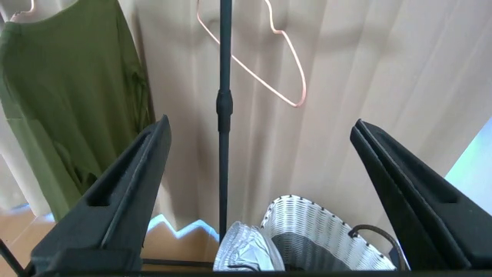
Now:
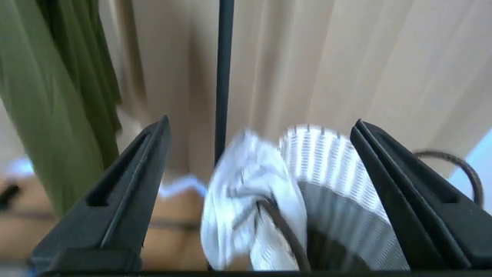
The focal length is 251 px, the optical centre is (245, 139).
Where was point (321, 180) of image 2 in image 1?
[303, 231]
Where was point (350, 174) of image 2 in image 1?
[323, 231]
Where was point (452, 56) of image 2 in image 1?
[399, 136]
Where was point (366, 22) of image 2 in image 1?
[330, 116]
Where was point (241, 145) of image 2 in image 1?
[236, 229]
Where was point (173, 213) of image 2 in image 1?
[186, 251]
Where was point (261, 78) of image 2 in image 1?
[254, 151]
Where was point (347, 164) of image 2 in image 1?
[321, 223]
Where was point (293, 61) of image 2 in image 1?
[278, 140]
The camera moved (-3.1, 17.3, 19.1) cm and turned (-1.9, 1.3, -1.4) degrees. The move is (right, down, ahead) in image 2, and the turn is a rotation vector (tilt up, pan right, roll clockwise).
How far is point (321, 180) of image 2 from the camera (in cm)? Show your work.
In image 1: (303, 231)
Lens distortion: small
Without the rotation = (303, 231) rotated by (1.9, -1.3, 1.4) degrees = (294, 223)
Disparity in y = 223 - 180 = 43 px
Pixels from centre = 223 - 139 = 84 px
Depth = (focal length · move down - pixels from centre · move ahead) / disparity = (251 · 17.3 - 84 · 19.1) / 43 = (4342.3 - 1604.4) / 43 = 2737.9 / 43 = 63.7 cm
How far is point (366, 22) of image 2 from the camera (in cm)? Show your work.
In image 1: (330, 116)
Lens distortion: small
Without the rotation = (330, 116) rotated by (1.9, -1.3, 1.4) degrees = (325, 110)
Disparity in y = 110 - 22 = 88 px
Pixels from centre = 110 - 139 = -29 px
Depth = (focal length · move down - pixels from centre · move ahead) / disparity = (251 · 17.3 - (-29) · 19.1) / 88 = (4342.3 - (-553.9)) / 88 = 4896.2 / 88 = 55.6 cm
